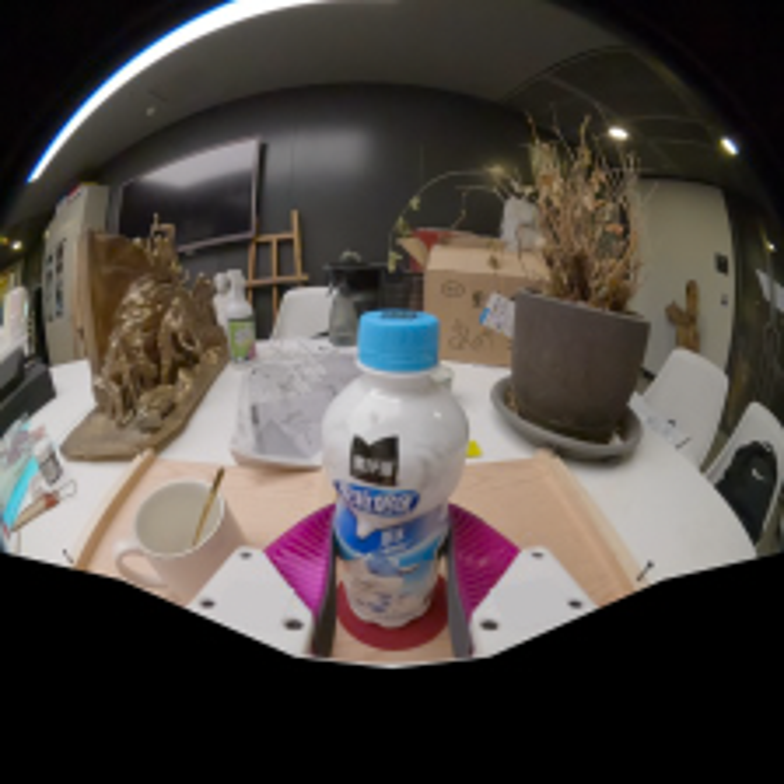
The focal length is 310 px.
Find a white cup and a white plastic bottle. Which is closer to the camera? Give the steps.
White cup: pixel (166, 526), depth ≈ 18.1 cm
White plastic bottle: pixel (397, 442), depth ≈ 9.1 cm
Depths: 9.1 < 18.1
Answer: white plastic bottle
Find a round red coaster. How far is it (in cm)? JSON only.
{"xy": [432, 624], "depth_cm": 17.2}
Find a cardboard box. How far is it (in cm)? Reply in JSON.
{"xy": [460, 281], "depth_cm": 64.8}
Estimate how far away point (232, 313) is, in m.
0.593
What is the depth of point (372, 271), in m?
2.032
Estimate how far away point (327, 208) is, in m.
1.953
